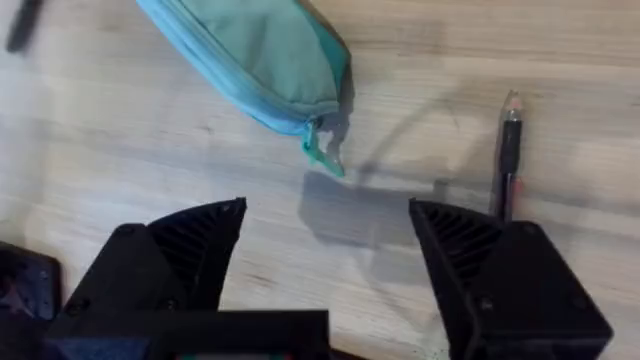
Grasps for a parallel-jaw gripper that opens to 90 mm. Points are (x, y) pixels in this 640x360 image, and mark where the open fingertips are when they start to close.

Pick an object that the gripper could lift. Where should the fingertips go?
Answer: [[479, 159], [536, 161]]

